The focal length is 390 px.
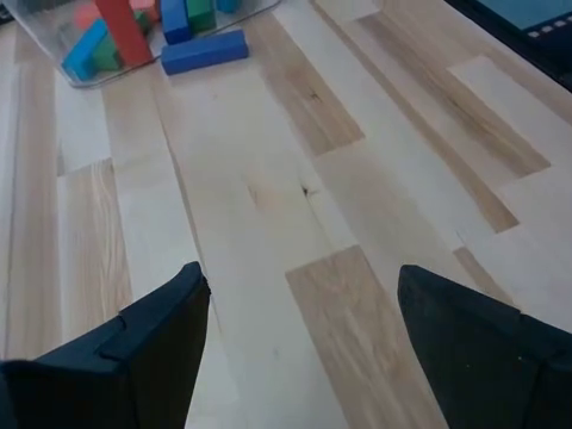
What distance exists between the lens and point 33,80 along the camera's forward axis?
14.42 inches

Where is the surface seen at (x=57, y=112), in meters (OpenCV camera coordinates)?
(-0.203, -0.091, 0.333)

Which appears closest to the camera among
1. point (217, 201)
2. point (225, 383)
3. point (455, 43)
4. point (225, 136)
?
point (225, 383)

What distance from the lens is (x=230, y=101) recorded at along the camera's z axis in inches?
12.29

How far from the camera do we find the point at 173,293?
0.275ft

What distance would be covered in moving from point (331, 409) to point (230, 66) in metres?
0.28

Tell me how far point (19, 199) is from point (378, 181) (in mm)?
259

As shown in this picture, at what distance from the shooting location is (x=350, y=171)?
25.7cm

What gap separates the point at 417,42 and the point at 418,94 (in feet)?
0.22

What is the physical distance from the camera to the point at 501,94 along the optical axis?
0.920 feet

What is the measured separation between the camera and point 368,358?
0.19 metres

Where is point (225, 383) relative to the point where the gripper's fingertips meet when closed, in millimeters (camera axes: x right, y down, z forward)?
(-35, 64, 80)

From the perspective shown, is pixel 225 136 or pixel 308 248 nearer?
pixel 308 248

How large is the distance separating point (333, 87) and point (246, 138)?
0.270ft

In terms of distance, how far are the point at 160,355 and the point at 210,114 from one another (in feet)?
0.86

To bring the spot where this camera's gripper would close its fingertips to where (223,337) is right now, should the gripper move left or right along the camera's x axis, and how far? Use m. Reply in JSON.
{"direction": "left", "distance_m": 0.038}

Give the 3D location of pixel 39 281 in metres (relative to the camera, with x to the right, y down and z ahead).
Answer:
(-0.156, 0.043, 0.235)

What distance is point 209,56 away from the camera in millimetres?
335

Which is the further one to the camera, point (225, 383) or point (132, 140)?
point (132, 140)

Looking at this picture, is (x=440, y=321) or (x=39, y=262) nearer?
(x=440, y=321)

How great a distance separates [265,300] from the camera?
8.35 inches

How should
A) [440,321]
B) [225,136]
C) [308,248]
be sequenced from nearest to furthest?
[440,321], [308,248], [225,136]

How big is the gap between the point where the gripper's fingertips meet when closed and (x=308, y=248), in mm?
118

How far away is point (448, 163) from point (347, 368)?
145 millimetres

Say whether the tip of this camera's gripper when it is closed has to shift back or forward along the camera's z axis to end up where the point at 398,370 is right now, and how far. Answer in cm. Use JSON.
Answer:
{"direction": "forward", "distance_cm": 7.5}

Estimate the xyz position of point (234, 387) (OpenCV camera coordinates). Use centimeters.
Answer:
(-2.6, 8.6, 18.8)

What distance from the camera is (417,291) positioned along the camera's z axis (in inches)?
3.76
